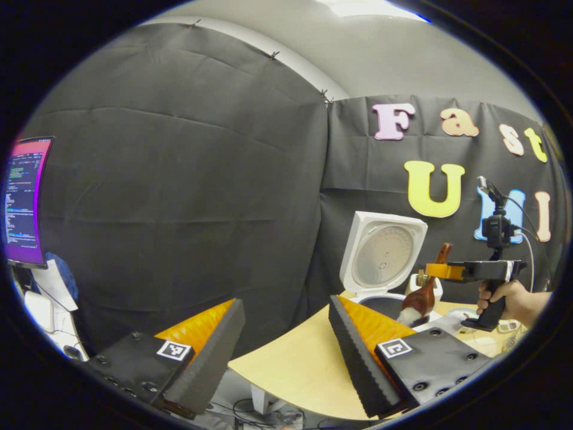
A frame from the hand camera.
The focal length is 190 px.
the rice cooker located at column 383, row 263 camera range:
48.5 cm
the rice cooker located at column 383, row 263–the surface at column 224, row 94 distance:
92.0 cm
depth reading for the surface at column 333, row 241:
110.8 cm
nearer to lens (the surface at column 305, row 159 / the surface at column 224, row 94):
The surface at column 224, row 94
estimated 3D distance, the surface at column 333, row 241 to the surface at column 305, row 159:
57.9 cm
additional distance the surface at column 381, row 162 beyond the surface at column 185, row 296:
39.7 cm
